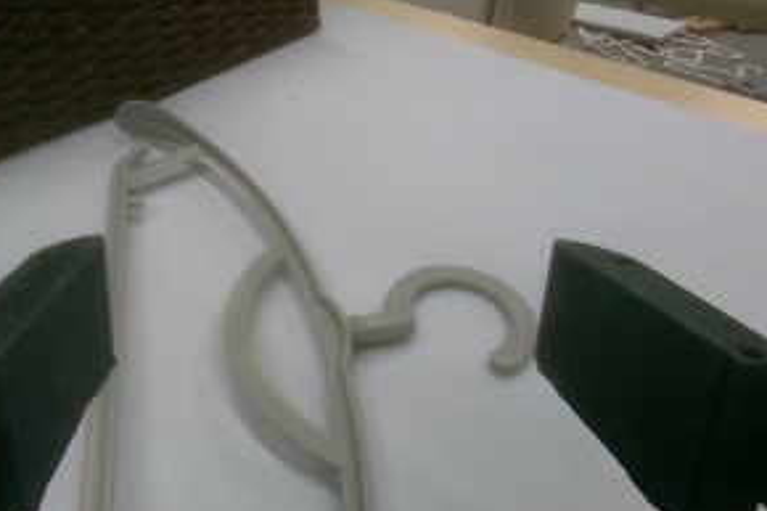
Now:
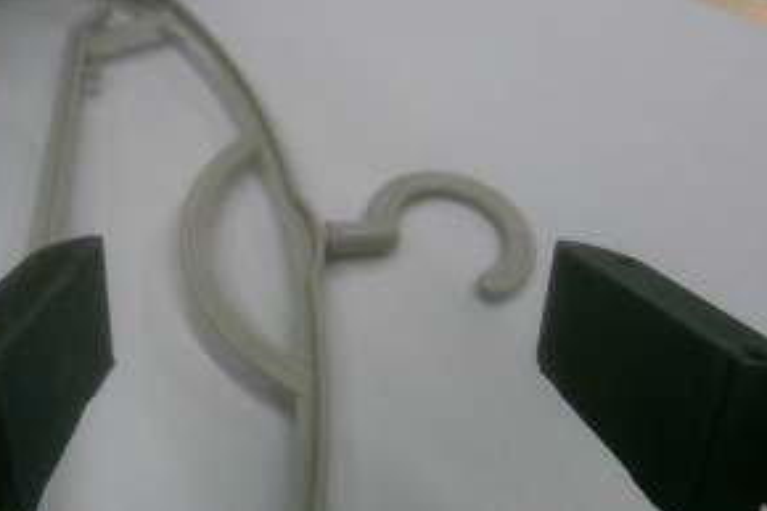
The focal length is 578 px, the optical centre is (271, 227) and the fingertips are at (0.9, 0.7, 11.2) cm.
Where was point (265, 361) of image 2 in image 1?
[310, 440]
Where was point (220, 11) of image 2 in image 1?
[241, 141]
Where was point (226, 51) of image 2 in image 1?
[246, 174]
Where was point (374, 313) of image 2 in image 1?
[401, 394]
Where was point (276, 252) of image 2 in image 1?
[309, 346]
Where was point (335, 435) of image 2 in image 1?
[377, 505]
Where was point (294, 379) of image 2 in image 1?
[337, 455]
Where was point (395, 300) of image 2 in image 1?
[418, 381]
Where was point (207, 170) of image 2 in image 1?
[243, 279]
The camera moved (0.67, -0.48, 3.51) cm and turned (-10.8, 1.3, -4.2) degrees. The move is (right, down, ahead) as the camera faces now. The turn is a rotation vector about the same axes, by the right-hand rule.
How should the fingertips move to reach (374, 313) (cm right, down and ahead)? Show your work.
Match in image 1: (401, 394)
Lens distortion: small
With the camera's turn undone = (401, 394) rotated by (10.8, -1.3, 4.2) degrees = (375, 288)
Disparity in y = 288 - 313 = -25 px
Pixels from centre = 288 - 227 = 61 px
Depth = (focal length × move down - pixels from centre × move ahead) / disparity = (578 × (-0.48) - 61 × 3.51) / (-25) = (-277.44 - 214.11) / (-25) = -491.55 / (-25) = 19.7 cm
Right of the camera = (x - centre x) × depth / focal length = (374 - 271) × 19.7 / 578 = 3.5 cm
Down from the camera = (y - centre y) × depth / focal length = (313 - 227) × 19.7 / 578 = 2.9 cm
From the fingertips = (right, down, depth) - fingertips = (3.5, 2.9, 19.7) - (0.9, 0.7, 11.2) = (2.6, 2.2, 8.5) cm
Between the fingers? no
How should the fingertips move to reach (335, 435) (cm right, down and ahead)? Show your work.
Match in image 1: (377, 505)
Lens distortion: small
With the camera's turn undone = (377, 505) rotated by (10.8, -1.3, 4.2) degrees = (341, 386)
Disparity in y = 386 - 435 = -49 px
Pixels from centre = 386 - 227 = 159 px
Depth = (focal length × move down - pixels from centre × move ahead) / disparity = (578 × (-0.48) - 159 × 3.51) / (-49) = (-277.44 - 558.09) / (-49) = -835.53 / (-49) = 17.1 cm
Right of the camera = (x - centre x) × depth / focal length = (335 - 271) × 17.1 / 578 = 1.9 cm
Down from the camera = (y - centre y) × depth / focal length = (435 - 227) × 17.1 / 578 = 6.2 cm
From the fingertips = (right, down, depth) - fingertips = (1.9, 6.2, 17.1) - (0.9, 0.7, 11.2) = (1.0, 5.5, 5.9) cm
Between the fingers? no
